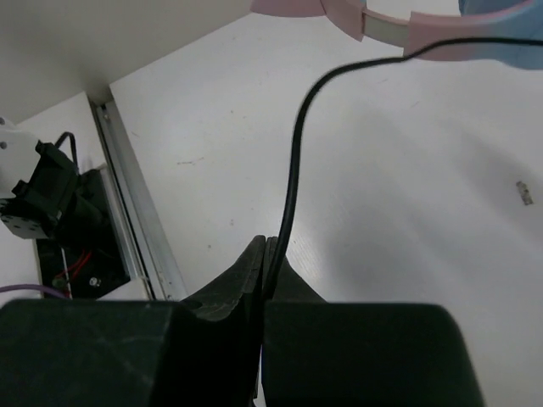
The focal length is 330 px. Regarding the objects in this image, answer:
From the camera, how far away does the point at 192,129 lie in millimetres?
510

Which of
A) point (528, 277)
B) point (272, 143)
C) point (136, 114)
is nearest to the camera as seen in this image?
point (528, 277)

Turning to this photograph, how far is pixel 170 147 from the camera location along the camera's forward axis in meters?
0.499

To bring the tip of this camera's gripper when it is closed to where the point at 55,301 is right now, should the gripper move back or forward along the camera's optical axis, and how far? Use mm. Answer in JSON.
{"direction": "back", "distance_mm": 115}

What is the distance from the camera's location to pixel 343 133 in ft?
1.491

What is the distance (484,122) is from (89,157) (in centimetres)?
56.4

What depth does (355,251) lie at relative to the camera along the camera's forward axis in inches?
14.60

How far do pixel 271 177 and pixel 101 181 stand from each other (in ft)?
0.826

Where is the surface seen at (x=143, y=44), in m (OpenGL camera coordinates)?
(-0.238, 0.275, -0.580)

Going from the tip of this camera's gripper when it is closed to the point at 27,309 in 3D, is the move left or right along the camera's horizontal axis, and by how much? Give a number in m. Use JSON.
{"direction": "left", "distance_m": 0.019}

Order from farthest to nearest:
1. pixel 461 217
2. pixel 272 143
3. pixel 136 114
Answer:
pixel 136 114, pixel 272 143, pixel 461 217

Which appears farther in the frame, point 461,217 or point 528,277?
point 461,217

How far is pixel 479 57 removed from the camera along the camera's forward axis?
18.1cm

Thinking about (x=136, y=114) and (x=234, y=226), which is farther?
(x=136, y=114)

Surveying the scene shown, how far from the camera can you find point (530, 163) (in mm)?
385

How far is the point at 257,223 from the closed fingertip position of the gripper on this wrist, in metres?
0.263

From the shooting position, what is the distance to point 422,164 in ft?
1.342

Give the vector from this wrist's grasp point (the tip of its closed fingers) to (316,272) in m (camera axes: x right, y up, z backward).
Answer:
(0.048, -0.060, -0.218)

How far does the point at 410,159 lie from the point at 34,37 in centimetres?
57.5

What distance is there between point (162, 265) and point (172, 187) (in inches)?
4.37

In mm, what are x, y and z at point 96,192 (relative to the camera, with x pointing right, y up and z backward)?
(-260, 13, -470)

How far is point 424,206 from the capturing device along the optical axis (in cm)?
38.2

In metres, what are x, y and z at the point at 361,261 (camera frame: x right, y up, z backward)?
(0.091, -0.066, -0.364)

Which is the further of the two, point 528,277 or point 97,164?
point 97,164

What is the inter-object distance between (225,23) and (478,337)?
63.2 cm

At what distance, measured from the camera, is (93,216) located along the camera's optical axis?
0.418 m

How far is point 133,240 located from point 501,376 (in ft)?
1.404
